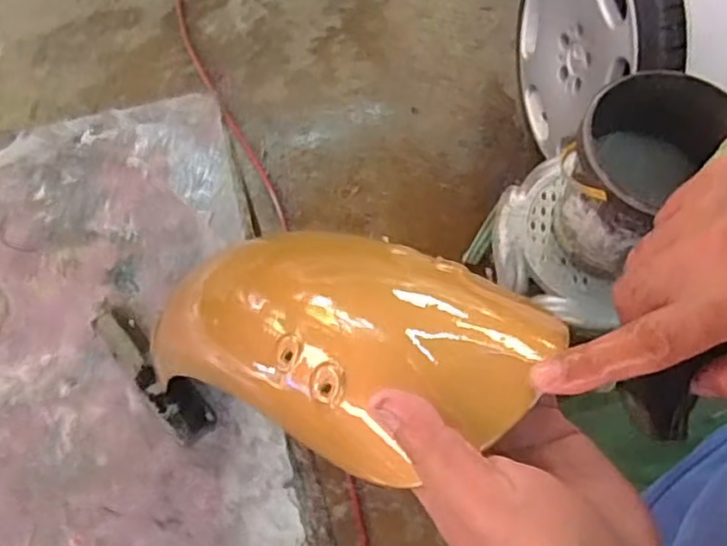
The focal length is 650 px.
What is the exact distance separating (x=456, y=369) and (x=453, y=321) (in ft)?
0.101

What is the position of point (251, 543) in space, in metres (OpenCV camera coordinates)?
(-0.100, 0.241, 0.578)

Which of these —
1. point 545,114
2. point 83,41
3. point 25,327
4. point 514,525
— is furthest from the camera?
point 83,41

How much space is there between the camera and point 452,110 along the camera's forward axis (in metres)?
1.616

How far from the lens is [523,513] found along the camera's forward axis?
0.804ft

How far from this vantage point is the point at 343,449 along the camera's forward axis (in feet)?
1.057

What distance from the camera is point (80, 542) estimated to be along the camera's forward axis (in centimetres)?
58.1

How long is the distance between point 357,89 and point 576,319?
3.048ft

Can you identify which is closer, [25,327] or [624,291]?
[624,291]

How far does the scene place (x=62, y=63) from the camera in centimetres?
166.0

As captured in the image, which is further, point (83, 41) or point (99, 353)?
point (83, 41)

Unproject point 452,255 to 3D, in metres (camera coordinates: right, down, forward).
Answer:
(0.211, -0.042, 1.527)

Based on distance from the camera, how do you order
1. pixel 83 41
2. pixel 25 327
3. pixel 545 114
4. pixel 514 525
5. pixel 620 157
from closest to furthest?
1. pixel 514 525
2. pixel 25 327
3. pixel 620 157
4. pixel 545 114
5. pixel 83 41

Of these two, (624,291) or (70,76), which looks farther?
(70,76)

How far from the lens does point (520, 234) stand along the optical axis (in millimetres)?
1033

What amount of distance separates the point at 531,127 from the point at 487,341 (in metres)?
1.295

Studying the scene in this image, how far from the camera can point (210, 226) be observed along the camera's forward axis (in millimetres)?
707

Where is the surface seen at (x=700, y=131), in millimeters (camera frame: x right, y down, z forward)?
(463, -195, 891)

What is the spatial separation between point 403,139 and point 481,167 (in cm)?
20.5

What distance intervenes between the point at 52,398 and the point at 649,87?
2.694ft

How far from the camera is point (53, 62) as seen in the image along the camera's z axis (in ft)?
5.483

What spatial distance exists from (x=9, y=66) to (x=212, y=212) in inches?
52.22

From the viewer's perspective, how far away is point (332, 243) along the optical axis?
1.351 feet
